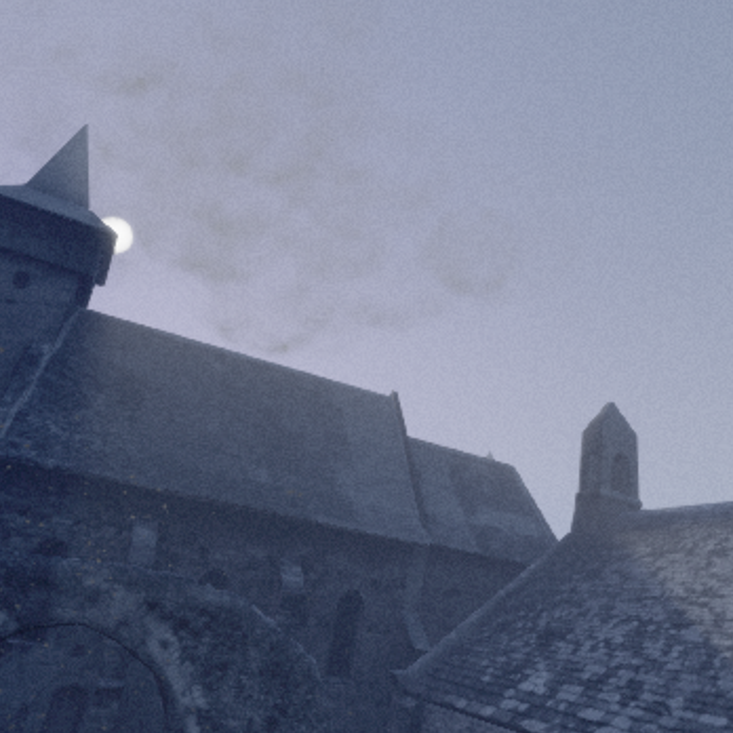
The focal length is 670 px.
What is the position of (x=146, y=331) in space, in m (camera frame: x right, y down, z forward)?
(-7.85, -1.20, 24.86)

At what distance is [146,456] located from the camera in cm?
2020

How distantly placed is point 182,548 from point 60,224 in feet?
37.8

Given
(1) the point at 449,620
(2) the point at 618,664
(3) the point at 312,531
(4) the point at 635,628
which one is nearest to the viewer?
(2) the point at 618,664

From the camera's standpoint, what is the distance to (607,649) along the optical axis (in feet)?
49.7

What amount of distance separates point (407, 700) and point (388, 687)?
2.16m

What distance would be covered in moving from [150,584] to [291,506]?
6.61 meters

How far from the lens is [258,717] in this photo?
48.5ft

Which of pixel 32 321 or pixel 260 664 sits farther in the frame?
pixel 32 321

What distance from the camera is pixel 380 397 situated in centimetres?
2803

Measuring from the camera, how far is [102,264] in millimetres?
25397

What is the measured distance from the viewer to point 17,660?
17.2 m

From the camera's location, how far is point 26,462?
17.9 meters

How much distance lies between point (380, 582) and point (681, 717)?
36.5 feet

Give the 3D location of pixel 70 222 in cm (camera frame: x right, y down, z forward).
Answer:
(-964, -469, 2292)

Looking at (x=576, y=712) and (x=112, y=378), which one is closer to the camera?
(x=576, y=712)

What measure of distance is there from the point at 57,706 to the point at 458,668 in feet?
34.0

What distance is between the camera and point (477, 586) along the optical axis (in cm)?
2331

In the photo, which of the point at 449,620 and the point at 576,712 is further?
the point at 449,620

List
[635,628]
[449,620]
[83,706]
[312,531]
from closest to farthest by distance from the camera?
[635,628] → [83,706] → [312,531] → [449,620]

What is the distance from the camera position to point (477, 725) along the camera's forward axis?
52.4 feet

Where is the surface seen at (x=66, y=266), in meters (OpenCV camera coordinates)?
(-9.70, -3.21, 22.70)

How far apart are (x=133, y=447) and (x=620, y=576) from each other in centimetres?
1441
